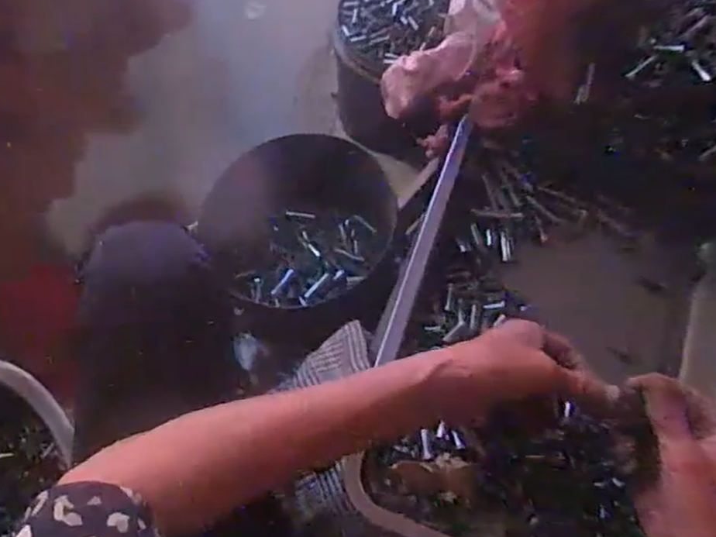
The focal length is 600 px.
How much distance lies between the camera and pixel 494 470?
0.454m

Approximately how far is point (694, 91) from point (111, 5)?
92.8 cm

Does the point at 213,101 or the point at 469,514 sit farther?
the point at 213,101

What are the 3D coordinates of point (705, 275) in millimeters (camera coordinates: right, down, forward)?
(299, 9, 575)

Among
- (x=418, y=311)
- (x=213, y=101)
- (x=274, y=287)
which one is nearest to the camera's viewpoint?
(x=418, y=311)

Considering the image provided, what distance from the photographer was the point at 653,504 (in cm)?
41.7

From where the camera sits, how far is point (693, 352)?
56.2 centimetres

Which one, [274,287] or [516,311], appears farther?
[274,287]

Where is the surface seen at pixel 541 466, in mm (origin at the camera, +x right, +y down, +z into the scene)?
(132, 147, 455)

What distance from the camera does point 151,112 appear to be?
3.798ft

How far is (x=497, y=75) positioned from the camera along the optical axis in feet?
1.788

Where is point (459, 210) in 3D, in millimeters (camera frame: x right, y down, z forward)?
(85, -48, 545)

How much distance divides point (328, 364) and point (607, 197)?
314 millimetres

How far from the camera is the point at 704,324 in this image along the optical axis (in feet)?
1.849

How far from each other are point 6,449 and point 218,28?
2.856ft

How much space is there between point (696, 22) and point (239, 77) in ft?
2.747

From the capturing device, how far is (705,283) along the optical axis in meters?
0.573

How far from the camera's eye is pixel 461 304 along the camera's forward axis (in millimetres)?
518

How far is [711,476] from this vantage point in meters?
0.407

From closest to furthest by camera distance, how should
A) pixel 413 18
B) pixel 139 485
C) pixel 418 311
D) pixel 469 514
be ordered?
pixel 139 485 → pixel 469 514 → pixel 418 311 → pixel 413 18

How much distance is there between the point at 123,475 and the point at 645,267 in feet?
1.649

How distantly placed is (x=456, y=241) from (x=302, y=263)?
0.781ft
